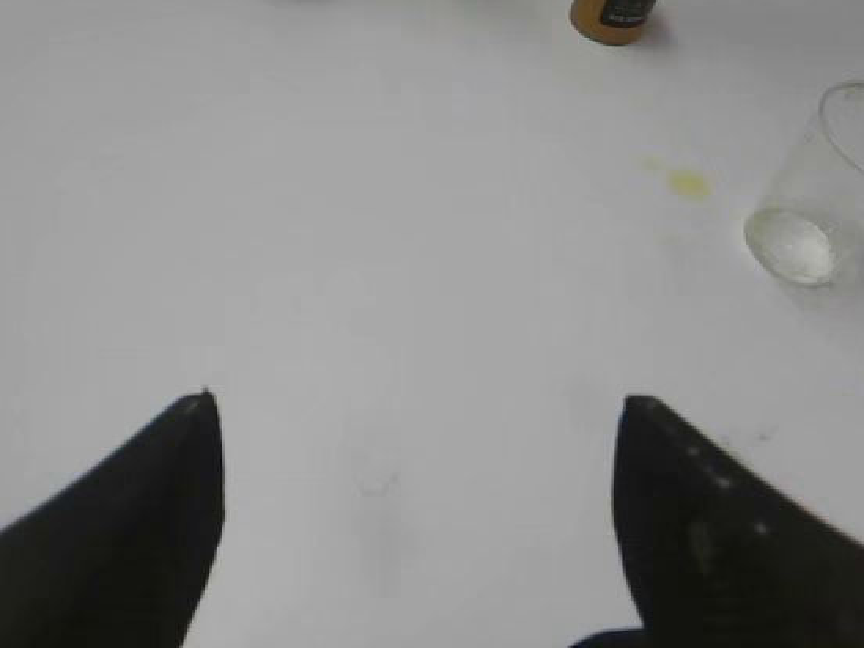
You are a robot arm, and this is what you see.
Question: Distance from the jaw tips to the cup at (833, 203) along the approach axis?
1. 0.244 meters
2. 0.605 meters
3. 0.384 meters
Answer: 1. 0.244 meters

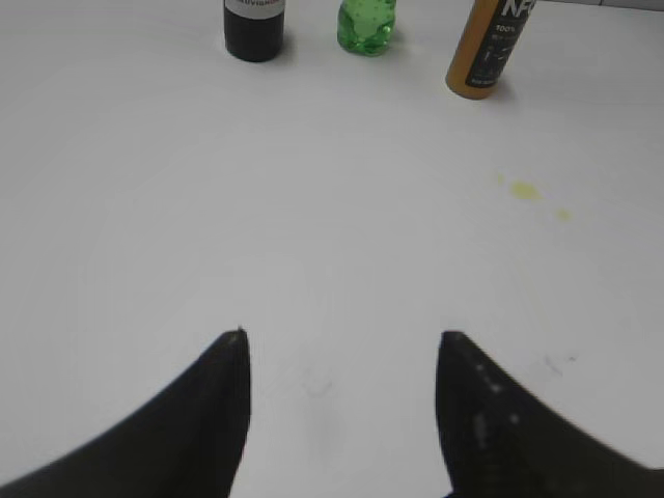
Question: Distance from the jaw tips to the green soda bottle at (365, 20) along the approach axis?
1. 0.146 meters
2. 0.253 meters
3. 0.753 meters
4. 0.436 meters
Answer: 4. 0.436 meters

